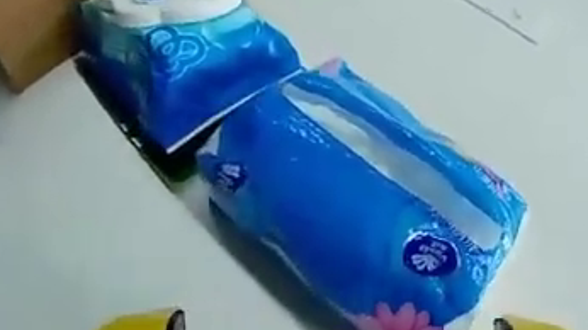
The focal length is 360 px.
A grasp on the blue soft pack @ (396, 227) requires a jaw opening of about 80 millimetres.
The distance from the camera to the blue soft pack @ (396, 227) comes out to 124 millimetres.
